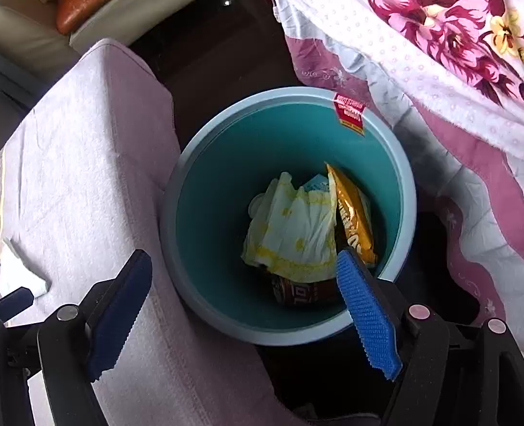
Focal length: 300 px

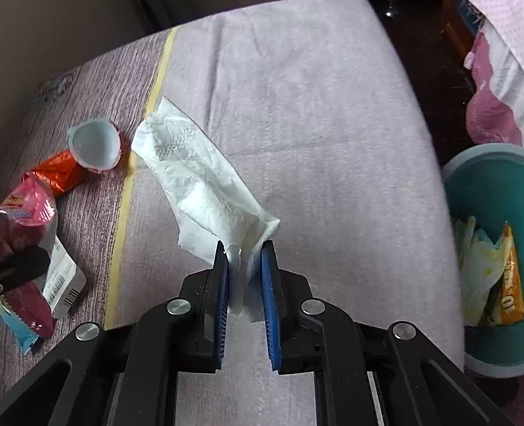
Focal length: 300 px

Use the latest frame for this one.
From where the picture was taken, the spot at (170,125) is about 14 centimetres away.
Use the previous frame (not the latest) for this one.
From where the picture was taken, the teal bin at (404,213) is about 21 centimetres away.
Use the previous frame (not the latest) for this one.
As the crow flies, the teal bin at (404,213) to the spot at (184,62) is 104 centimetres.
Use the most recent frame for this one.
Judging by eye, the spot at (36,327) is 14 centimetres from the camera.
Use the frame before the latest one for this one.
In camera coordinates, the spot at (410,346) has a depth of 7 centimetres.
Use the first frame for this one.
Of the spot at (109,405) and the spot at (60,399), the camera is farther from the spot at (109,405).
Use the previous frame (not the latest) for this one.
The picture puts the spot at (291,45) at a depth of 46 centimetres.
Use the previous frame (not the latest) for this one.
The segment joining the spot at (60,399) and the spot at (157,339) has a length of 15 centimetres.
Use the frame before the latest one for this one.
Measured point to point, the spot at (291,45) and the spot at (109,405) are 57 centimetres apart.
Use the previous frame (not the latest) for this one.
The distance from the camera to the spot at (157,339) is 19 centimetres.
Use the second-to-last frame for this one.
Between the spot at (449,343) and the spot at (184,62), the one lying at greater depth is the spot at (184,62).
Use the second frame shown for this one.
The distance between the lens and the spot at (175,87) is 28 centimetres.
